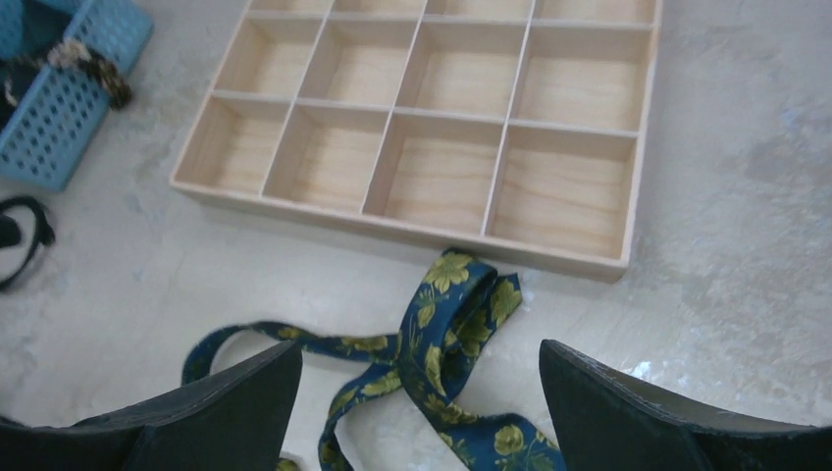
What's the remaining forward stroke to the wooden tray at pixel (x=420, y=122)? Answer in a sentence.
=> Measured along the approach axis, the fingertips are short of the wooden tray at pixel (x=420, y=122) by 11.7 in.
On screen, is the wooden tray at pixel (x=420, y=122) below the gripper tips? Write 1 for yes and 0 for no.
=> 0.
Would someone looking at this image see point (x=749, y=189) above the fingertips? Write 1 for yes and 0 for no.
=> 1.
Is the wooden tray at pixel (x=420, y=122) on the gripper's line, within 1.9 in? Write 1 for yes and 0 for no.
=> 0
